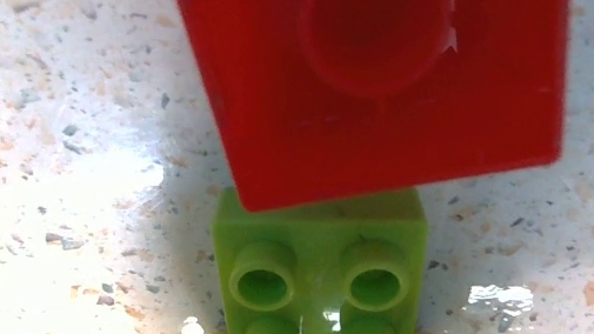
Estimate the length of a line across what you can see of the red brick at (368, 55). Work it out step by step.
True span ≈ 3.1 cm
Edges: (195, 55), (565, 55)
Span in pixels = 565 - 195 = 370 px
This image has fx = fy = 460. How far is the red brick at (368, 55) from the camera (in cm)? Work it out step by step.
Distance from the camera = focal length * true span / span in pixels = 460 * 3.1 / 370 = 3.9 cm
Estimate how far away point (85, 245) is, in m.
0.080
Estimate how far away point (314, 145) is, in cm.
4.4
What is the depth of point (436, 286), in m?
0.084
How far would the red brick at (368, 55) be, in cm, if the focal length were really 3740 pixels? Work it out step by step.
Distance from the camera = focal length * true span / span in pixels = 3740 * 3.1 / 370 = 31.3 cm
